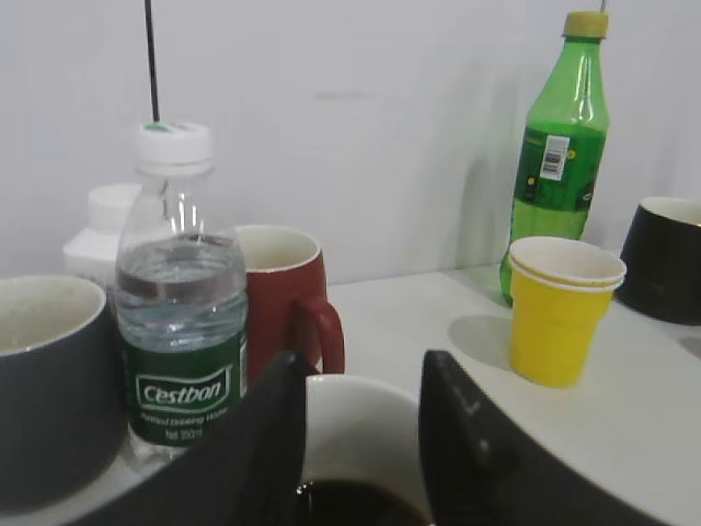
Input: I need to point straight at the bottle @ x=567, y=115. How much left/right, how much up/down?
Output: right 15.6 cm, up 2.1 cm
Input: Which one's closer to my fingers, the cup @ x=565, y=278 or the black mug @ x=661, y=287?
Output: the cup
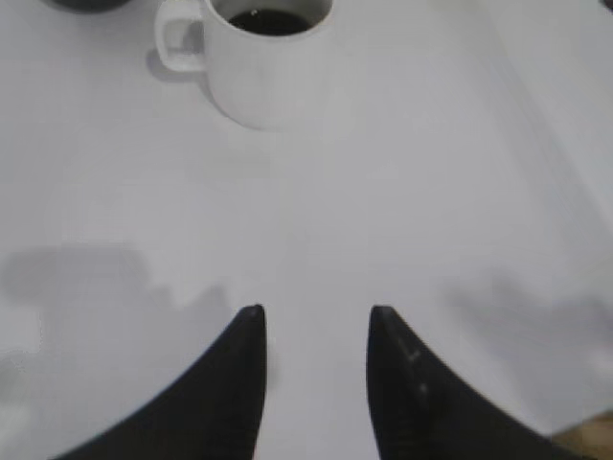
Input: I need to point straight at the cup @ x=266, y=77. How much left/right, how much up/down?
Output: left 2.9 cm, up 4.9 cm
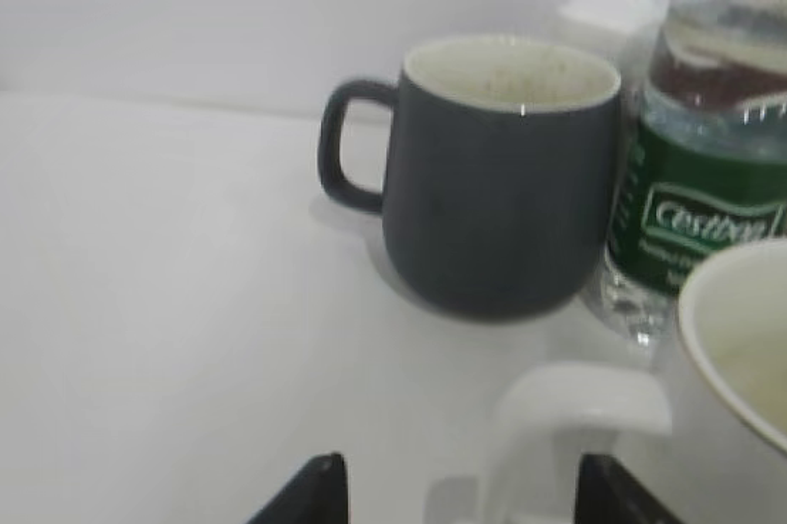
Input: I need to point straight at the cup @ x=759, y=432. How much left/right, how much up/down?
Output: right 4.7 cm, up 1.9 cm
